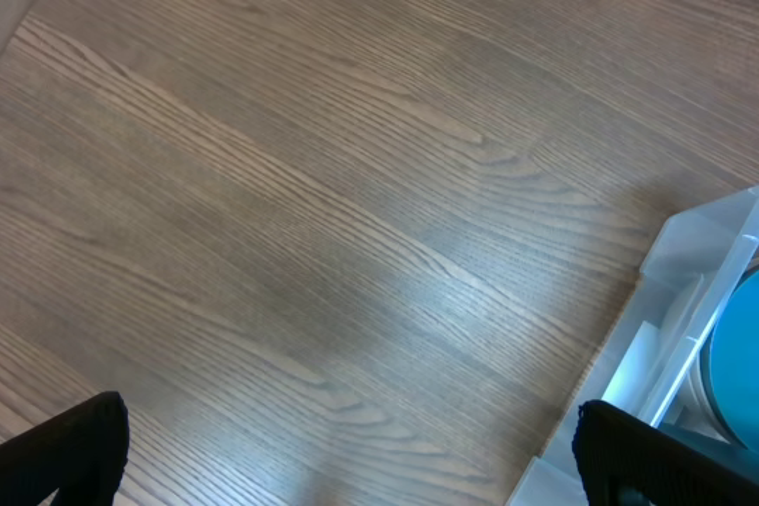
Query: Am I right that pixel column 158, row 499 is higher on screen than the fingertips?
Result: no
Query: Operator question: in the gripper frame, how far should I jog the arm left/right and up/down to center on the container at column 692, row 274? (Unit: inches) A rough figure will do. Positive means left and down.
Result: (-11, 4)
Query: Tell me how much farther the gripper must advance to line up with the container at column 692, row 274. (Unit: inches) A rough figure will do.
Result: 10
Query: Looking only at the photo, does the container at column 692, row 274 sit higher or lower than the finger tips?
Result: higher
